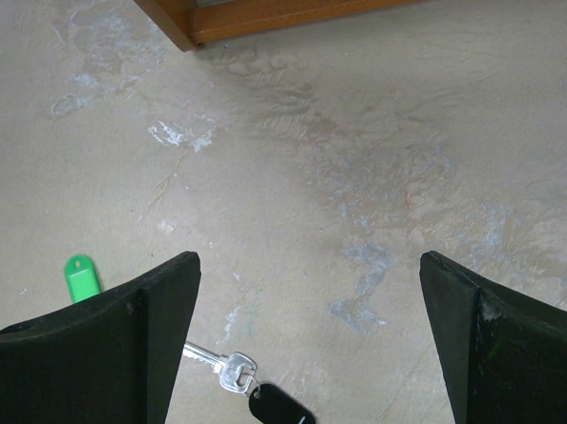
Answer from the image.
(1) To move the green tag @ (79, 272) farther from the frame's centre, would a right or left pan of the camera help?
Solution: Right
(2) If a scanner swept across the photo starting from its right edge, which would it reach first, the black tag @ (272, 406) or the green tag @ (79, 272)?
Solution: The black tag
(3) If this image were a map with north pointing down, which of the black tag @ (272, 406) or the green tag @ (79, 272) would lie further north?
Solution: The black tag
